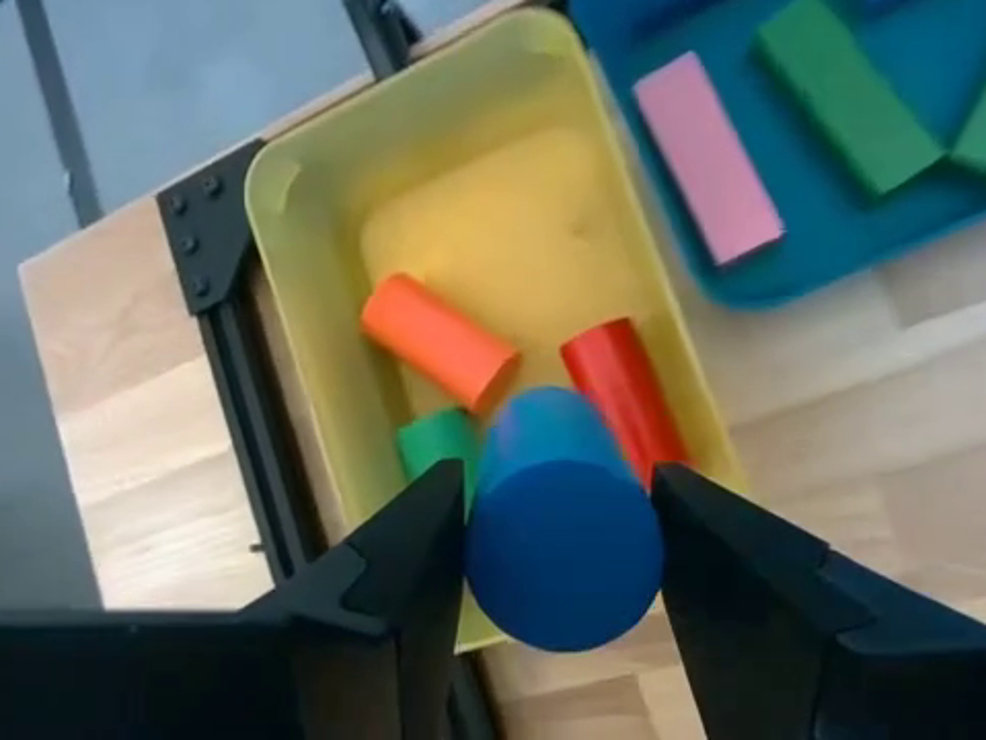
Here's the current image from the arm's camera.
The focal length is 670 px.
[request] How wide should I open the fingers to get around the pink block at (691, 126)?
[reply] about 25 mm
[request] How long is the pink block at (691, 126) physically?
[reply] about 76 mm
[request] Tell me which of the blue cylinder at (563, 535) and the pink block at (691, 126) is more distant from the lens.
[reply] the pink block
